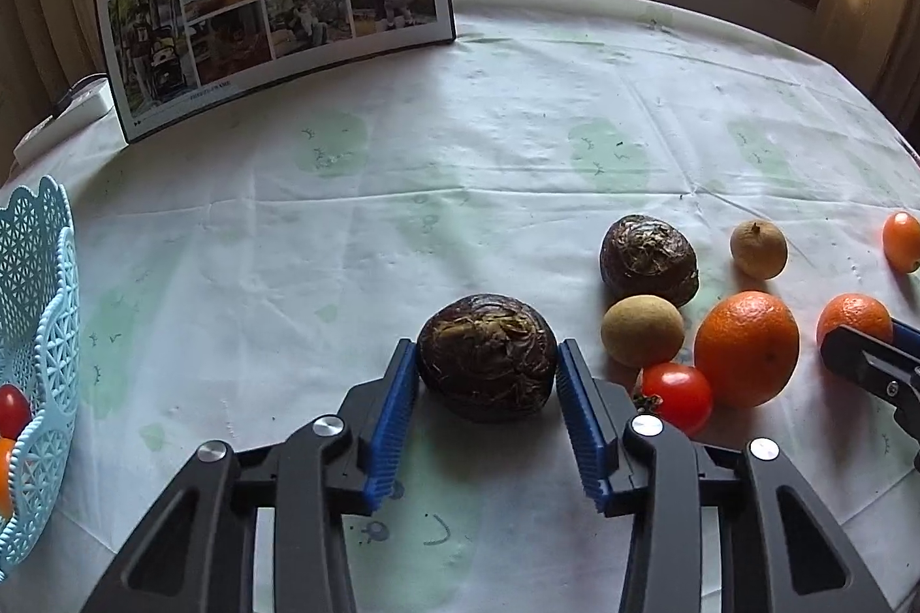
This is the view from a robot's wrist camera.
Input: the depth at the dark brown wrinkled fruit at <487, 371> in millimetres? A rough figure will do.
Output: 106 mm
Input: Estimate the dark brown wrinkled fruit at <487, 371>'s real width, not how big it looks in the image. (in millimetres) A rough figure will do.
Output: 40 mm
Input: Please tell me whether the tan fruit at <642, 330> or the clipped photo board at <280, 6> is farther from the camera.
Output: the clipped photo board
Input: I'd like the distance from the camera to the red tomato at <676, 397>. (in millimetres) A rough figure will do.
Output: 101 mm
